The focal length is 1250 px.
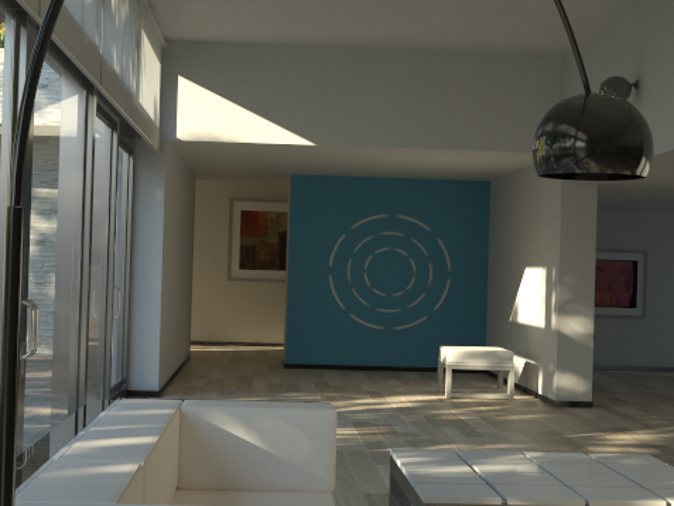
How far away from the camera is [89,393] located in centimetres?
797

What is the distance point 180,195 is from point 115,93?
520 cm

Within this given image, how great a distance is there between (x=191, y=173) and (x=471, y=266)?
11.1 ft

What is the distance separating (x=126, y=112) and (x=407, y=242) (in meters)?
6.55

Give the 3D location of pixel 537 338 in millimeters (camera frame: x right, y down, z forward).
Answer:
(1863, 793, 11653)

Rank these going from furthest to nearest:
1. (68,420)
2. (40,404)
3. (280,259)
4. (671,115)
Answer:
(280,259), (671,115), (40,404), (68,420)

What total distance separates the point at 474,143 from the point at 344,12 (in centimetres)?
209

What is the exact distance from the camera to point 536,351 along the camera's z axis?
11.7m

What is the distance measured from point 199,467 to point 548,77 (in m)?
7.41

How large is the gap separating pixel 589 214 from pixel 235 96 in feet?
10.6

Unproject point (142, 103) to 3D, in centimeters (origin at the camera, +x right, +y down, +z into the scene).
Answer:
(-142, -109, 914)

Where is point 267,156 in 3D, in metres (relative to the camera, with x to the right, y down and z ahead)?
(-0.66, -0.93, 11.98)

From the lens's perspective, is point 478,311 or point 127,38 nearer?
point 127,38

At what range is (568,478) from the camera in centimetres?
514

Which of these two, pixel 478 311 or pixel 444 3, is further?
pixel 478 311

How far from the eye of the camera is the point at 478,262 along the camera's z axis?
14.3 m

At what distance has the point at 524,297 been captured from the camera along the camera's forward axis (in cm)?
1227

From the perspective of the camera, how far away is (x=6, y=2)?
463cm

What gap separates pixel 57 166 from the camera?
592cm

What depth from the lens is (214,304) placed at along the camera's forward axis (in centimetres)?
1796

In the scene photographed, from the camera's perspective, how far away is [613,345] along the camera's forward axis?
15.5 m

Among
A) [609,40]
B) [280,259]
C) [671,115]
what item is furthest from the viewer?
[280,259]
